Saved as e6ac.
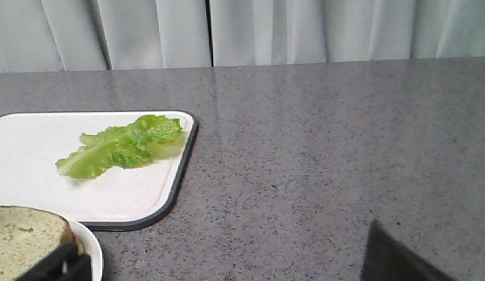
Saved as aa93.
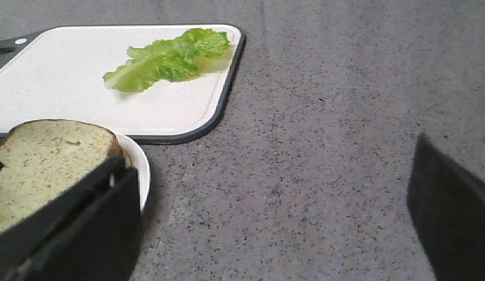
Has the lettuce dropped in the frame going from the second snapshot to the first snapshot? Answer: yes
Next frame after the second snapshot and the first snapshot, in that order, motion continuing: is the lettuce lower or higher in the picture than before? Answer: lower
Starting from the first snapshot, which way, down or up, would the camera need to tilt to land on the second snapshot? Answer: down
